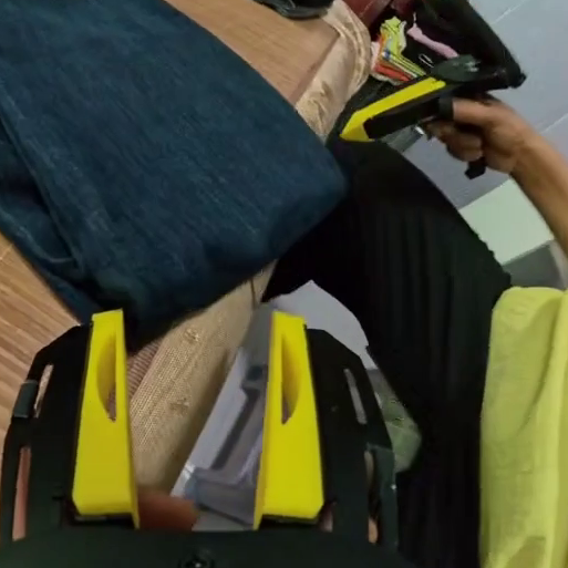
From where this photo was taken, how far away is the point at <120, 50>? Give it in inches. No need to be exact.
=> 11 inches
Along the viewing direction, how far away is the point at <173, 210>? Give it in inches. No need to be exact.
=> 9 inches
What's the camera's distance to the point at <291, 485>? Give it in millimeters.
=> 65 millimeters
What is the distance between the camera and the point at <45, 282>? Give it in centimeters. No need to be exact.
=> 16 centimeters
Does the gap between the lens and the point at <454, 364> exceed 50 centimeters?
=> no
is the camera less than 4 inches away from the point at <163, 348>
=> no
